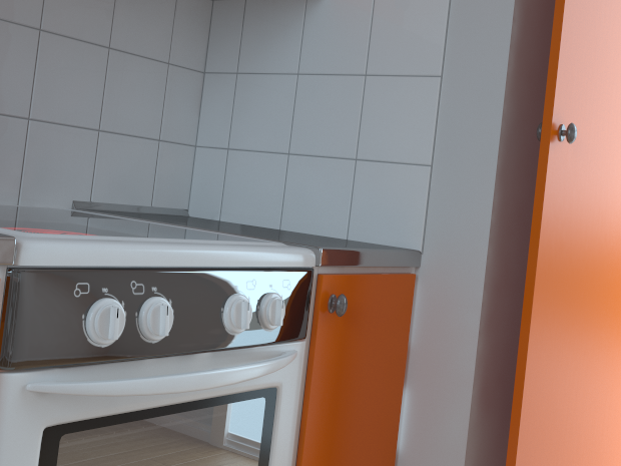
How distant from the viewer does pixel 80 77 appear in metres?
1.91

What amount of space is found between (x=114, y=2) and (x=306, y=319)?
0.90m

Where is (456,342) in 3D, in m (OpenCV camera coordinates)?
(0.29, 0.22, 1.79)

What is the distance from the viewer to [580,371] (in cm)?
188

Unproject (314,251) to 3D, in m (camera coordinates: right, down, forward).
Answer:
(0.01, 0.03, 1.56)

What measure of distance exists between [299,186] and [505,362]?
589 mm

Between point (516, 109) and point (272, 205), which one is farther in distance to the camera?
point (272, 205)

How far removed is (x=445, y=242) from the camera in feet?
5.95

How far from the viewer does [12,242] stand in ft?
3.41

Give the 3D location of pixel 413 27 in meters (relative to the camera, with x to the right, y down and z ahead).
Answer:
(0.22, -0.44, 1.86)

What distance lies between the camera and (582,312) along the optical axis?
6.10ft

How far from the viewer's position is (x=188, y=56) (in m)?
2.17

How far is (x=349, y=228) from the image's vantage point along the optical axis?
1.94 metres

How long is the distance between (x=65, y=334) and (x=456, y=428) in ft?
3.07

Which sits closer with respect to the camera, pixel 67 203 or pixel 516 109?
pixel 516 109

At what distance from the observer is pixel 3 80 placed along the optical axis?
1.76 metres

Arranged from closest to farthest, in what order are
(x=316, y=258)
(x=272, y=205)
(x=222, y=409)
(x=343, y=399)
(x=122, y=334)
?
(x=122, y=334), (x=222, y=409), (x=316, y=258), (x=343, y=399), (x=272, y=205)

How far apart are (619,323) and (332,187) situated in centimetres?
72

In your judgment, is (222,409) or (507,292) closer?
(222,409)

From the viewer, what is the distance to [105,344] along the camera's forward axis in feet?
3.77

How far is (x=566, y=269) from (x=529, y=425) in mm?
313

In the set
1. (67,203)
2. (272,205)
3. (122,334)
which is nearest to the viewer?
(122,334)

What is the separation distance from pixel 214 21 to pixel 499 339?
1.04 m
